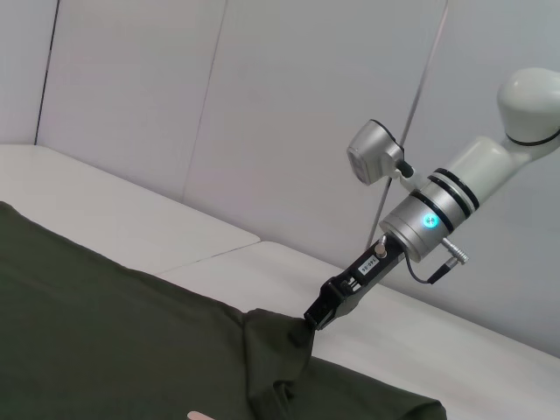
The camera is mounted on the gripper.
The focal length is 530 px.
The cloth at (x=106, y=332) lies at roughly 50.7 cm from the camera.
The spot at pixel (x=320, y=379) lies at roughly 52.2 cm from the camera.
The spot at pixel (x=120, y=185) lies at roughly 101.7 cm from the camera.
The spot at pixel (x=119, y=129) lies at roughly 105.1 cm from the camera.
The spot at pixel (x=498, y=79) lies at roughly 76.7 cm from the camera.
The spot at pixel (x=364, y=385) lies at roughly 52.7 cm from the camera.
